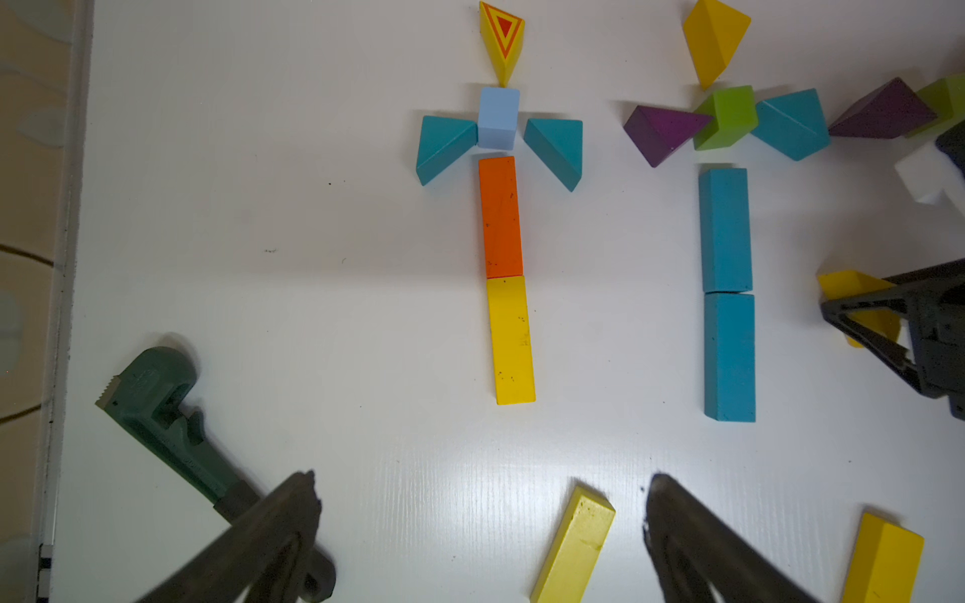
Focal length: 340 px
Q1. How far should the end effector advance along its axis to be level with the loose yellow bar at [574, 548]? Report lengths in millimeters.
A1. That'd be 80 mm.

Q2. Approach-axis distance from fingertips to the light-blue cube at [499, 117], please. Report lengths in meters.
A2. 0.220 m.

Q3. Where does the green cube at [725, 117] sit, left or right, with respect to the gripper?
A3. Easy: right.

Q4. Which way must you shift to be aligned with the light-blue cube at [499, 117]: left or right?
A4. Right, judging by the image.

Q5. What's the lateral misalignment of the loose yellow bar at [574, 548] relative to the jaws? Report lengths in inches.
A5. It comes to 2.7 in right.

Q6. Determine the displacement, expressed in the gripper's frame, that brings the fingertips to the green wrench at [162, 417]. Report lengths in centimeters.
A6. It's 24.2 cm left, 10.1 cm down and 12.8 cm forward.

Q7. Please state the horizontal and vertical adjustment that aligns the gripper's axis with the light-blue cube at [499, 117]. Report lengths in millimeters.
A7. You'd move 13 mm right and 89 mm up.

